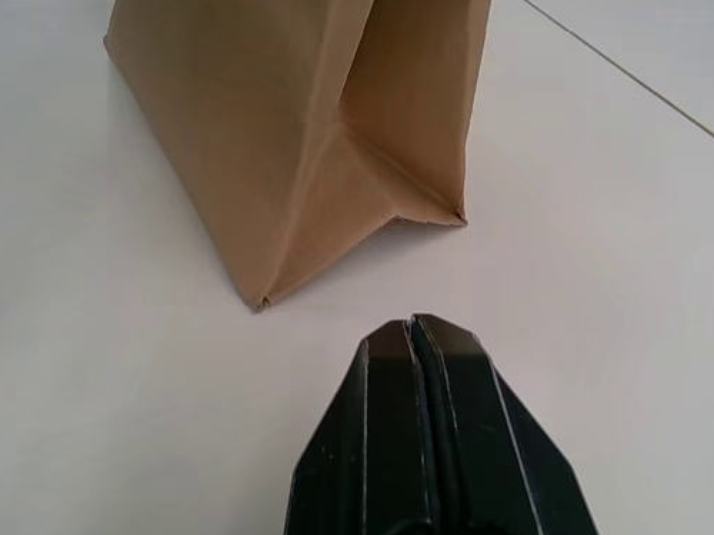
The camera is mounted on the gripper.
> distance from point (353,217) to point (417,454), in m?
Roughly 0.130m in a straight line.
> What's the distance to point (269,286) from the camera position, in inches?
Around 6.7in.
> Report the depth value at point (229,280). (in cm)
Point (229,280) sits about 18.3cm away.
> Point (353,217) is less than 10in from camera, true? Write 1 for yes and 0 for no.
1
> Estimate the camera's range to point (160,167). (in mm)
The depth is 221mm.
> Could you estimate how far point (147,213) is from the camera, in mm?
Close to 203mm.
